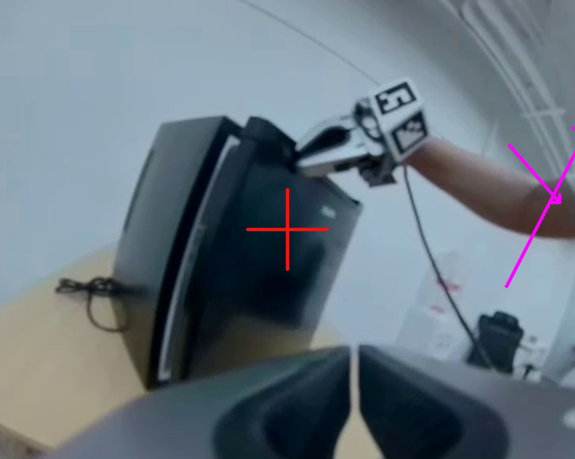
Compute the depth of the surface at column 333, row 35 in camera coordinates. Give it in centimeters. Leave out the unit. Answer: 116.6
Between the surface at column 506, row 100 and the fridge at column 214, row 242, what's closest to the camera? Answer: fridge at column 214, row 242
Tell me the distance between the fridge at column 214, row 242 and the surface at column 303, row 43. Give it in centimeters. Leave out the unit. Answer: 133.6
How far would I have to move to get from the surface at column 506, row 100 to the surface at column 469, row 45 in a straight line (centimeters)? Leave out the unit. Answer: 72.2
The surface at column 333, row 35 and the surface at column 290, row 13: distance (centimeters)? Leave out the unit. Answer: 27.9
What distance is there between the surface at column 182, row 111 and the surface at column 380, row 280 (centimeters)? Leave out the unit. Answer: 148.9
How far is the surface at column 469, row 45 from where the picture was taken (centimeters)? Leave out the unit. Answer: 137.2
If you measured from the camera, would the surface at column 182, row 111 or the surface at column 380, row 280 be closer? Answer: surface at column 182, row 111
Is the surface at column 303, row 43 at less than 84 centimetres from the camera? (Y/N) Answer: N.
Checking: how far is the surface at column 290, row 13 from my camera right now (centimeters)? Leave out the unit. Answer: 109.7
